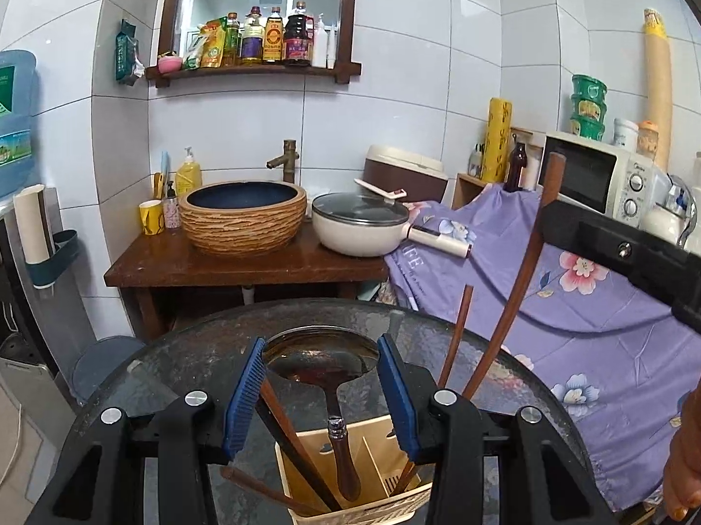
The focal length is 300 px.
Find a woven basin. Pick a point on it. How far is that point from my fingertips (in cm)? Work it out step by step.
Where the fingertips would meet: at (322, 342), depth ≈ 13.1 cm
Woven basin: at (240, 219), depth ≈ 70.2 cm
Ahead = object depth - fingertip depth = 70.2 - 13.1 = 57.1 cm
Right of the fingertips ≈ -20.0 cm
Down from the fingertips ≈ -14.4 cm
Total distance = sqrt(ahead^2 + right^2 + down^2) = sqrt(57.1^2 + (-20.0)^2 + (-14.4)^2) = 62.2 cm
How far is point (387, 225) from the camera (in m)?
0.757
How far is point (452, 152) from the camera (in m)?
1.154
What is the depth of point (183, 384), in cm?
40.2
